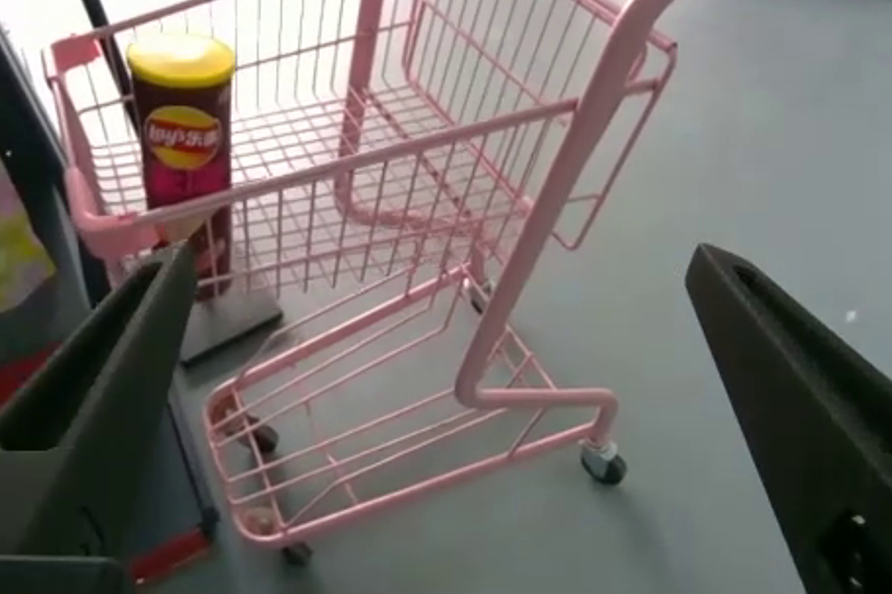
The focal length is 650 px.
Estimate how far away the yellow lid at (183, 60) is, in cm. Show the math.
True span ≈ 6.5 cm
Edge pixels: (128, 60), (234, 60)
Span in pixels = 234 - 128 = 106 px
Depth = focal length · true span / span in pixels = 650 · 6.5 / 106 = 39.9 cm
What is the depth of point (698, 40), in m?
2.076
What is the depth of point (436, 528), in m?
1.037
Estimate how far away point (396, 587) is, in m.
0.977
